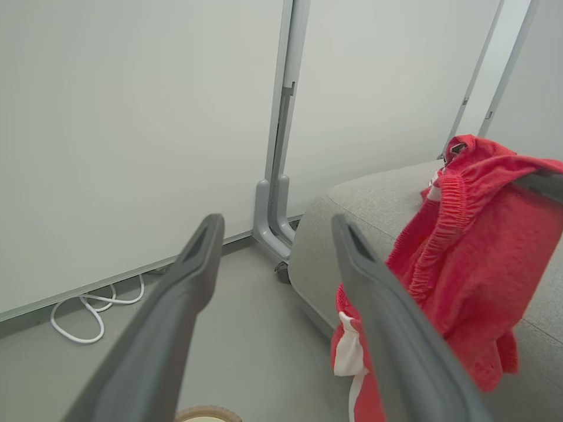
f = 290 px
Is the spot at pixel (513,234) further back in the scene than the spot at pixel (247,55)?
no
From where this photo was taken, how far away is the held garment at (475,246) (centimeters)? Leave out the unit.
18.8
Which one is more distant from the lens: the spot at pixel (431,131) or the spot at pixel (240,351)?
spot at pixel (431,131)
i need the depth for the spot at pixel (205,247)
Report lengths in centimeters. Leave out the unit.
8.8
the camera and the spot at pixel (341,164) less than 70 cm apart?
no
